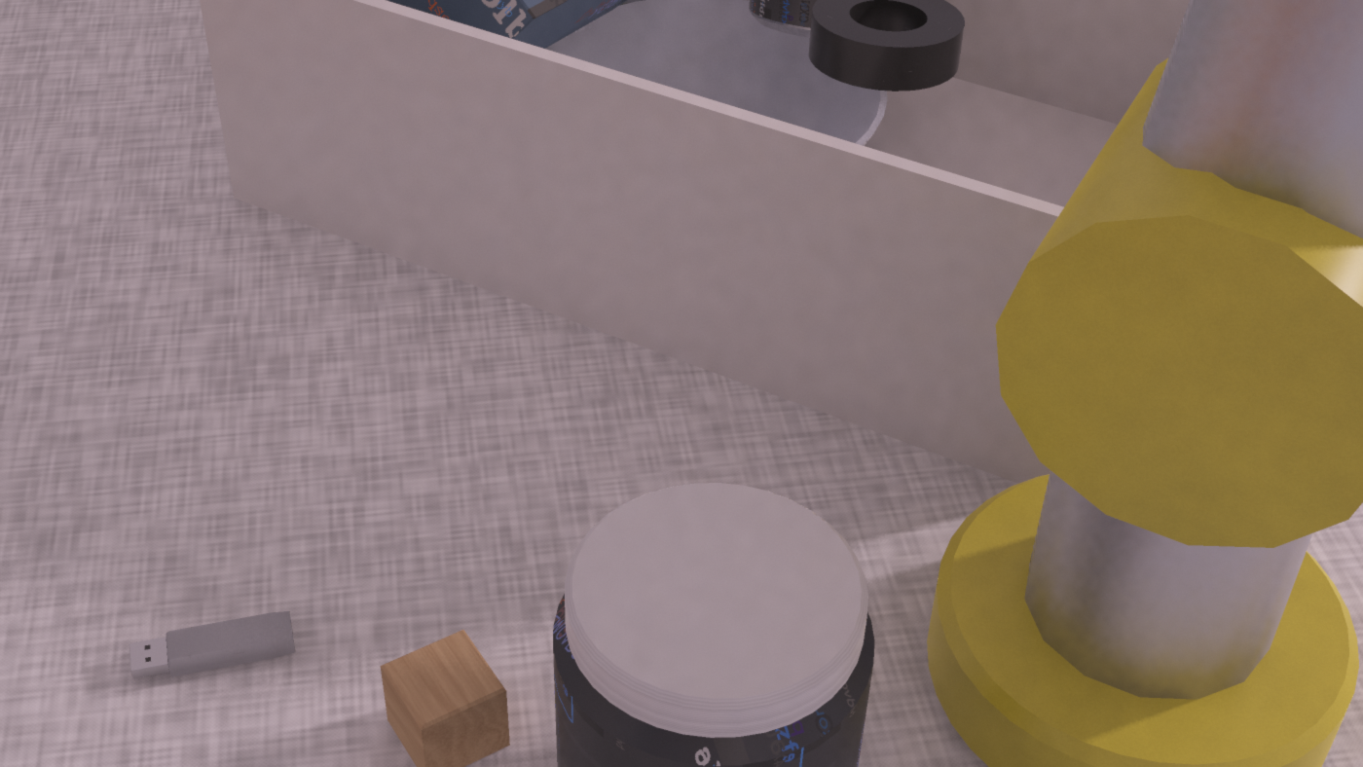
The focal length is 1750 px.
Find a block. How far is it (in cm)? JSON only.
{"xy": [446, 704], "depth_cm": 53.3}
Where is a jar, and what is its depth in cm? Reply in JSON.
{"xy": [712, 636], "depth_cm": 44.8}
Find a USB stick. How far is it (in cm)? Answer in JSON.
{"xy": [214, 645], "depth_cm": 57.5}
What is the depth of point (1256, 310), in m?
0.416
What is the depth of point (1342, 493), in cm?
43.4
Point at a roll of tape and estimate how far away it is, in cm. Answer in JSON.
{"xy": [893, 53], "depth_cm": 69.3}
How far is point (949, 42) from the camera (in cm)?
70.1
